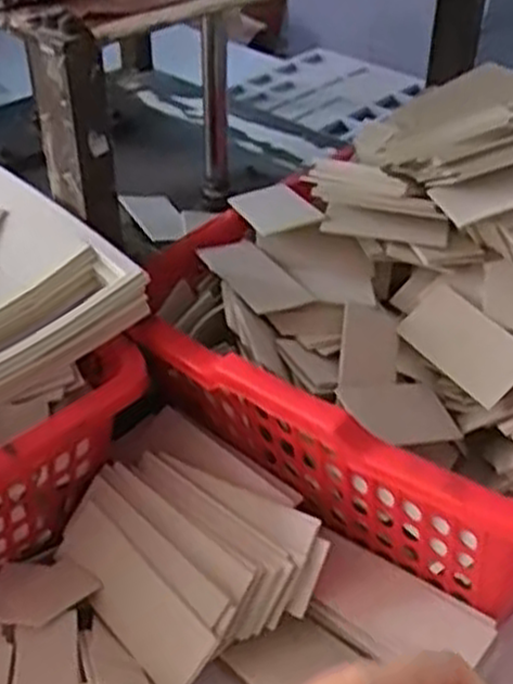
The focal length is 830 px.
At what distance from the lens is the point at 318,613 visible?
0.542 m

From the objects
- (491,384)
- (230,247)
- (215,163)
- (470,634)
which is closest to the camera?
(470,634)

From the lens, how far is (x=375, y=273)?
707 mm

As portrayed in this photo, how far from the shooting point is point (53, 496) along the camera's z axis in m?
0.576

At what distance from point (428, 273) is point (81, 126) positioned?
0.984 ft

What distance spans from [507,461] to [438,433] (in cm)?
5.8

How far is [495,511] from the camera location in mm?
456

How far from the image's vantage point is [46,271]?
57.5cm

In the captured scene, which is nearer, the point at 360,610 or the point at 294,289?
the point at 360,610

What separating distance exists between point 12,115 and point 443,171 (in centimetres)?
68.8

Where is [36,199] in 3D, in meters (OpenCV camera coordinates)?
(-0.162, -0.104, 0.622)

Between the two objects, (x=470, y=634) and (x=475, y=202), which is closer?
(x=470, y=634)

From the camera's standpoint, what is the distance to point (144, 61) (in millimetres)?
1238

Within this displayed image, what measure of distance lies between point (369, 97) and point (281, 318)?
2.560 ft

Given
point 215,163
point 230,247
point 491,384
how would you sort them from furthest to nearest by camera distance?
1. point 215,163
2. point 230,247
3. point 491,384

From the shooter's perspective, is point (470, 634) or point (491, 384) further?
point (491, 384)

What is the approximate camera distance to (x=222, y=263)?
2.198 ft

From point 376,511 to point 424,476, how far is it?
0.096 metres

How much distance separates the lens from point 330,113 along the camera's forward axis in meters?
1.305

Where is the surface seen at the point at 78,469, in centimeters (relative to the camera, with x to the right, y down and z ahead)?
(-12.5, 9.0, 58.3)

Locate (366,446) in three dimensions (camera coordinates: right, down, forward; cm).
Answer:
(6.4, 6.2, 48.4)

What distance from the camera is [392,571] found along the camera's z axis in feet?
1.855

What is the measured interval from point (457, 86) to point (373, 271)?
18.3cm
